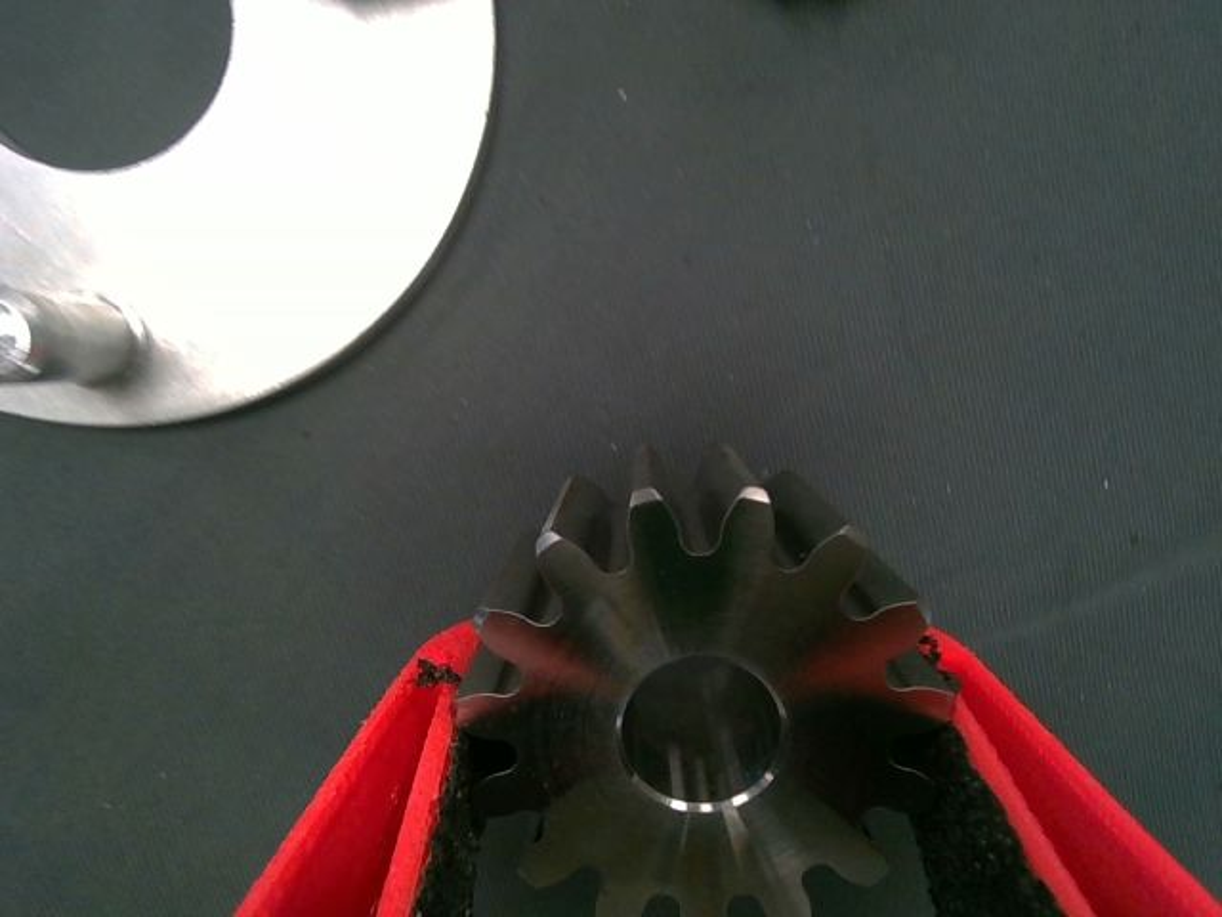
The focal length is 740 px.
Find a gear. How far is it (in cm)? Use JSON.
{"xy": [707, 692], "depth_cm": 7.3}
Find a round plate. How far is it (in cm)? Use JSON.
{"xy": [260, 243], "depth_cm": 12.7}
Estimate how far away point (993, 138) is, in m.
0.143
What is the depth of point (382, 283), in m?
0.130
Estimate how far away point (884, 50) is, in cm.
13.9
